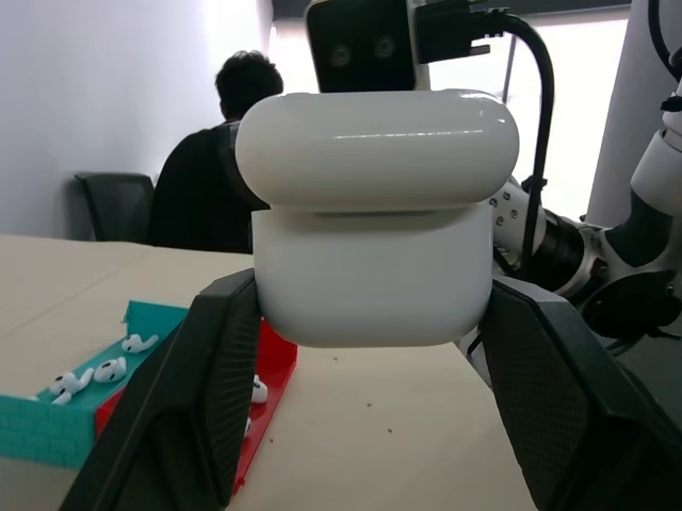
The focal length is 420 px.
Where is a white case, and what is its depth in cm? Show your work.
Location: (372, 229)
Opposite edges: (375, 92), (382, 346)
Size in the image = sqrt((382 - 375)^2 + (346 - 92)^2) = 254 px
Real size ≈ 5.0 cm
Depth = focal length * real size / size in the image = 420 * 5.0 / 254 = 8.3 cm
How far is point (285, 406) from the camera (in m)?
0.306
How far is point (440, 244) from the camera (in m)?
0.084
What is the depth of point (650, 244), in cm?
29.6
